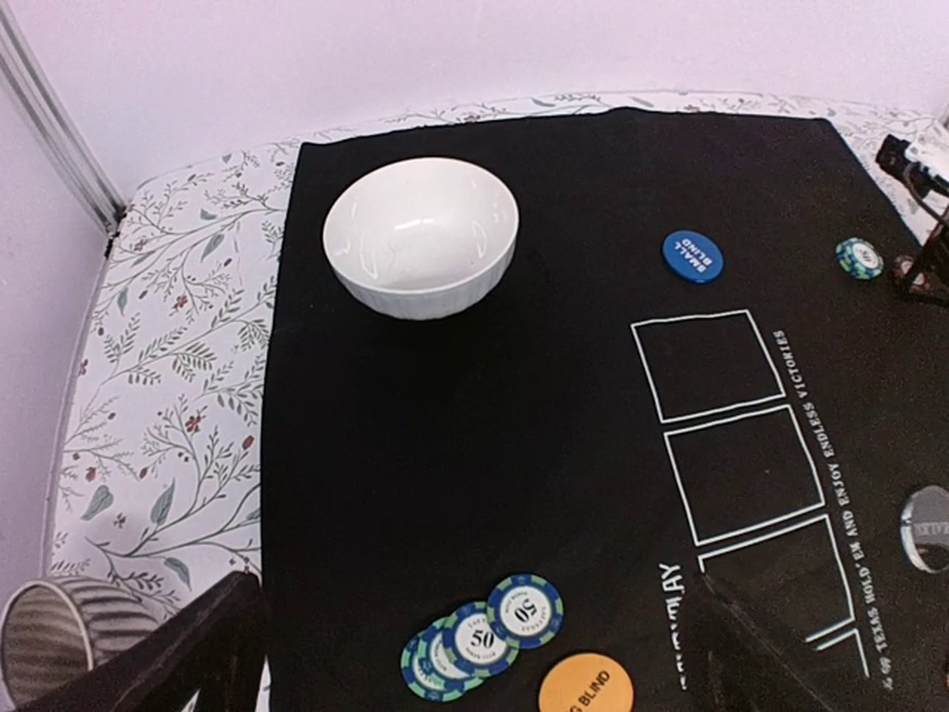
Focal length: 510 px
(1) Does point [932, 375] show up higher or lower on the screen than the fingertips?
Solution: higher
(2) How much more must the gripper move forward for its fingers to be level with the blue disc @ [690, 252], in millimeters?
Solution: 287
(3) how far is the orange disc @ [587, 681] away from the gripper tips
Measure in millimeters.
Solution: 178
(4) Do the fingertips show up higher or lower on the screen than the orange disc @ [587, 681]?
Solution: higher
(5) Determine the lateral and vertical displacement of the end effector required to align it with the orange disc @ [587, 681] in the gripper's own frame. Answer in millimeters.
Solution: right 60, down 157
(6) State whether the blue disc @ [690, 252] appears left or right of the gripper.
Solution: right
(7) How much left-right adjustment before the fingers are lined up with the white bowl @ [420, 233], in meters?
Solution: left 0.04
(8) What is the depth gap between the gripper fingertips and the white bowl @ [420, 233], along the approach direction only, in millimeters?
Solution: 281
